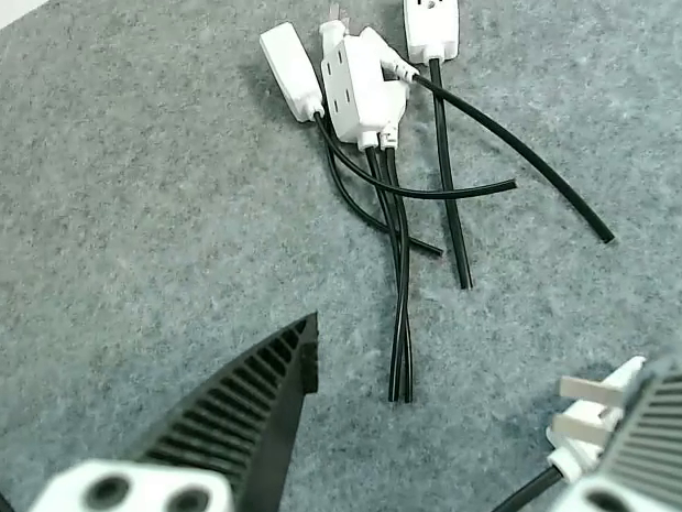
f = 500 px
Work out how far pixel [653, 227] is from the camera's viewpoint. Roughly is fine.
9 in
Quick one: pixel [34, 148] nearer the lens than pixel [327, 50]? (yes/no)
no
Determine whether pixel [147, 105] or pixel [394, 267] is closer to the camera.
pixel [394, 267]
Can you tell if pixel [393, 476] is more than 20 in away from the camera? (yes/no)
no
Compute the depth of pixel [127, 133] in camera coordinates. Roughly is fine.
12 in
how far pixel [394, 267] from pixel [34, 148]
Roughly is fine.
9 in
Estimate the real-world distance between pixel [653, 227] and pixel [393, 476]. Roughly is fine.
6 in
